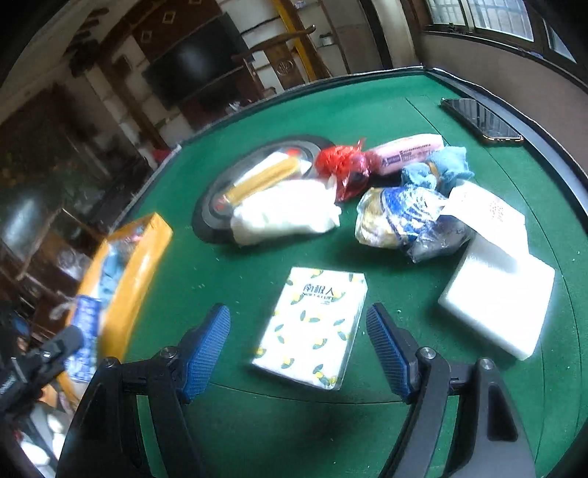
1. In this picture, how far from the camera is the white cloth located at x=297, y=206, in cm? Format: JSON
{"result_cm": 18.5}
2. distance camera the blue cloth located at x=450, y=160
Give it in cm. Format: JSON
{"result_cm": 14.9}
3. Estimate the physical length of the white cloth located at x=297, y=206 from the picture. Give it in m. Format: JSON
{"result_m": 0.090}
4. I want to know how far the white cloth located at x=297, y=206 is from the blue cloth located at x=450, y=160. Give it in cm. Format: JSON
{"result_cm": 14.2}
